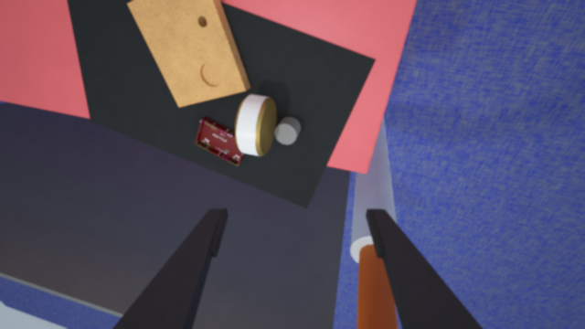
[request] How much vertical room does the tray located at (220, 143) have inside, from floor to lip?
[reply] 0.4 in
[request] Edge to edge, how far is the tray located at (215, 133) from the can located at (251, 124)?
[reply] 0.9 in
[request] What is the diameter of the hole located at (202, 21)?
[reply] 0.5 in
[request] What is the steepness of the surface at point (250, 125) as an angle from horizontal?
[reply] 25 deg
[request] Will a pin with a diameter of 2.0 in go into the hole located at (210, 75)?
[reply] nope
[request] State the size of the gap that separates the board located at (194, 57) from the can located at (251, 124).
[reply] 0.5 in
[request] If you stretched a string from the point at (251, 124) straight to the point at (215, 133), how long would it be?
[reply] 5.7 in
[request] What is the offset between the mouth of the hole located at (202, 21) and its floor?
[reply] 0.6 in
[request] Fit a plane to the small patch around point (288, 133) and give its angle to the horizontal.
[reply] 0 deg
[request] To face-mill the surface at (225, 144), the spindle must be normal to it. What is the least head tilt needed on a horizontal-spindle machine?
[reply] 90 deg
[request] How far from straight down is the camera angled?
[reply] 35 deg
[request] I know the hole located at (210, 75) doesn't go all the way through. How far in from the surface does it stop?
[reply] 0.2 in
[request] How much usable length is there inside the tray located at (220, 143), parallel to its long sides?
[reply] 3.2 in
